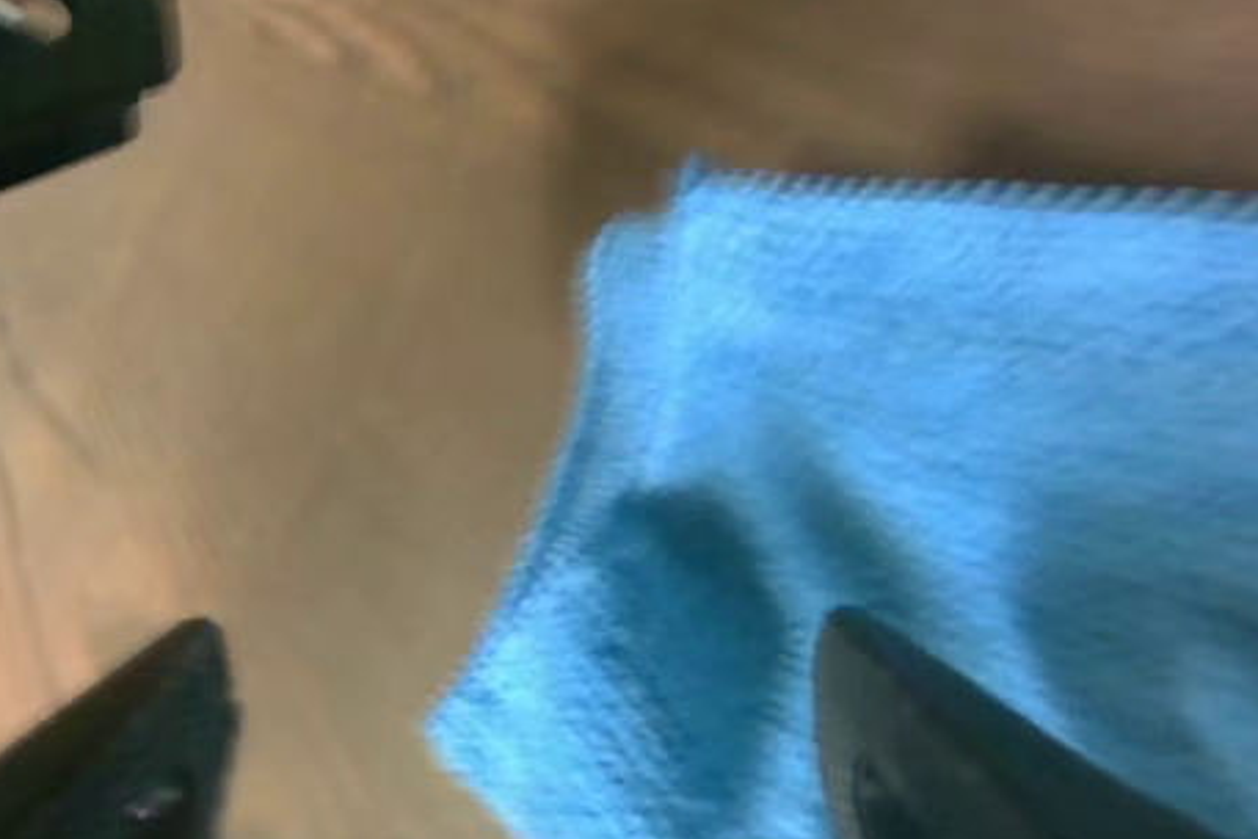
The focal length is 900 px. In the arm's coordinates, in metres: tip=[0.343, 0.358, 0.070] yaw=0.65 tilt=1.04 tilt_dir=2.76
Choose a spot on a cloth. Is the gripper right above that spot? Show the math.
Cloth: at (989, 409)
Where the gripper would land: (683, 694)
Gap right in the image ≈ 0.044 m
Gap up in the image ≈ 0.031 m
Image right, in the arm's axes = (cos(yaw), sin(yaw)) = (cos(0.65), sin(0.65)) = (0.796, 0.605)
Image up, in the arm's axes = (-sin(yaw), cos(yaw)) = (-0.605, 0.796)
Move = gap right × image right + gap up × image up = 0.044 × (0.796, 0.605) + 0.031 × (-0.605, 0.796) = (0.016, 0.051) m
Goal = tip + move = (0.343, 0.358) + (0.016, 0.051) = (0.359, 0.409) m
Length of the move = √(0.016² + 0.051²) = 0.053 m
Lined up (within 0.02 m)? 0.053 ≥ 0.02, so no
